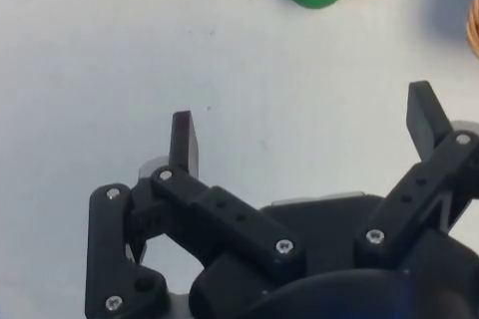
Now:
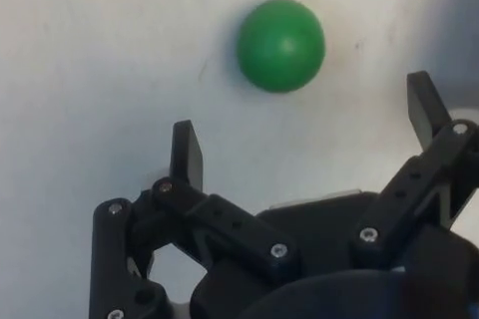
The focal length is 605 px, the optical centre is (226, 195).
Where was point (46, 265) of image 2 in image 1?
[115, 148]
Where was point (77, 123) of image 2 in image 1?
[152, 27]
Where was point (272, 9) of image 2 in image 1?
out of view
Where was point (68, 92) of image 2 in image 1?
[148, 1]
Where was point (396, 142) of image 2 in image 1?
[404, 60]
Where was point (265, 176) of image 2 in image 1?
[296, 84]
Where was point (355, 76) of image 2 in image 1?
[374, 2]
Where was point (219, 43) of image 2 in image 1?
out of view
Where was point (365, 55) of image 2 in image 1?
out of view
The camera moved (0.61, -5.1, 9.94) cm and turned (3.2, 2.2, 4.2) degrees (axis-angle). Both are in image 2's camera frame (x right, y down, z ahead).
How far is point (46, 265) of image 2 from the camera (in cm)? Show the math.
Same point in image 1: (115, 148)
Lens distortion: small
With the camera's turn undone = (115, 148) rotated by (-3.2, -2.2, -4.2) degrees = (89, 191)
Disparity in y = 191 - 265 = -74 px
Pixels from centre = 191 - 195 = -4 px
Depth = (focal length · move down - pixels from centre · move ahead) / disparity = (605 · (-5.1) - (-4) · 9.94) / (-74) = (-3085.5 - (-39.76)) / (-74) = -3045.74 / (-74) = 41.2 cm
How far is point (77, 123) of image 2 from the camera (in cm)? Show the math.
Same point in image 1: (152, 27)
Lens distortion: small
With the camera's turn undone = (152, 27) rotated by (-3.2, -2.2, -4.2) degrees = (119, 69)
Disparity in y = 69 - 123 = -54 px
Pixels from centre = 69 - 195 = -126 px
Depth = (focal length · move down - pixels from centre · move ahead) / disparity = (605 · (-5.1) - (-126) · 9.94) / (-54) = (-3085.5 - (-1252.44)) / (-54) = -1833.06 / (-54) = 33.9 cm
